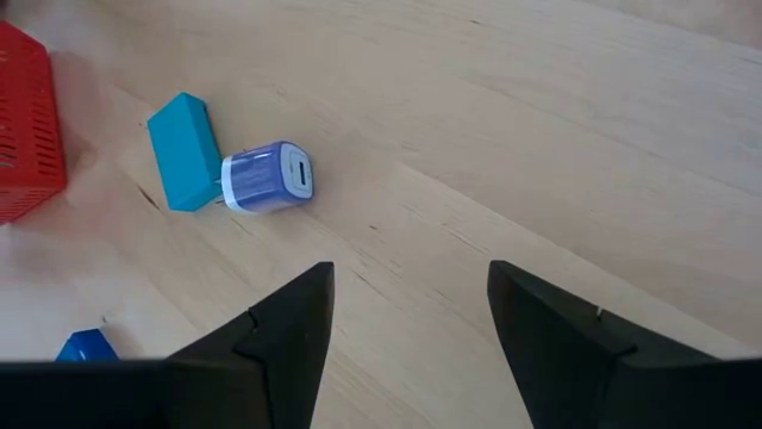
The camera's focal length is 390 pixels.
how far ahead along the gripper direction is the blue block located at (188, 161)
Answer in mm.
Around 122 millimeters.

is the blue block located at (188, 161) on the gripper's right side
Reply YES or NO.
NO.

